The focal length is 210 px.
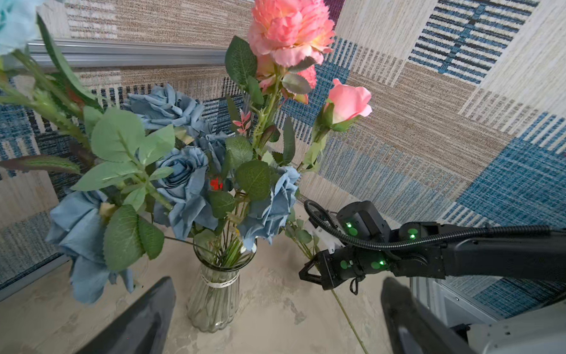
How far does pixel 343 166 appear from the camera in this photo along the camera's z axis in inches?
28.41

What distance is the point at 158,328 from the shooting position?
0.085 metres

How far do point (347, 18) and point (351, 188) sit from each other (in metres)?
0.467

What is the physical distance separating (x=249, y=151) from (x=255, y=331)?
0.378 m

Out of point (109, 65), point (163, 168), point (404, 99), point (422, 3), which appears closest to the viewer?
point (163, 168)

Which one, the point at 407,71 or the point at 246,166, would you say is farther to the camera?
the point at 407,71

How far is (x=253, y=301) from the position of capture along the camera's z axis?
487 millimetres

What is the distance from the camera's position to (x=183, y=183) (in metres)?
0.236

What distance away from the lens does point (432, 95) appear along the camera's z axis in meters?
0.525

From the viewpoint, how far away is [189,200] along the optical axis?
0.238m

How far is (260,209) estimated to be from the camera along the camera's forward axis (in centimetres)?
21.0

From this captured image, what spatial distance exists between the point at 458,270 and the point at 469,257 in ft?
0.091

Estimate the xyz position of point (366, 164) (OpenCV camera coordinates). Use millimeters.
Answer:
(262, -39, 679)

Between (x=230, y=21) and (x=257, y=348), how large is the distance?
71.0cm

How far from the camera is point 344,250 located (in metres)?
0.439

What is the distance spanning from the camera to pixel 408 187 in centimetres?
64.2

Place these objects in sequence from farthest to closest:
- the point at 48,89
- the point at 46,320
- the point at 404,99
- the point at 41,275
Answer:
the point at 404,99 → the point at 41,275 → the point at 46,320 → the point at 48,89

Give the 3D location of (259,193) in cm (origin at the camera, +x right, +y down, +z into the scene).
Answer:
(-2.2, 1.4, 20.3)

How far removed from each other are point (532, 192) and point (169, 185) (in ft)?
2.511

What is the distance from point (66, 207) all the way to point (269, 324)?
424mm

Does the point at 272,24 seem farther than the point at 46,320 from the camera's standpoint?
No

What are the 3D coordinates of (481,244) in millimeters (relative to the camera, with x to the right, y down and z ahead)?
(271, 86, 301)

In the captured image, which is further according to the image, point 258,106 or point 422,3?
point 422,3
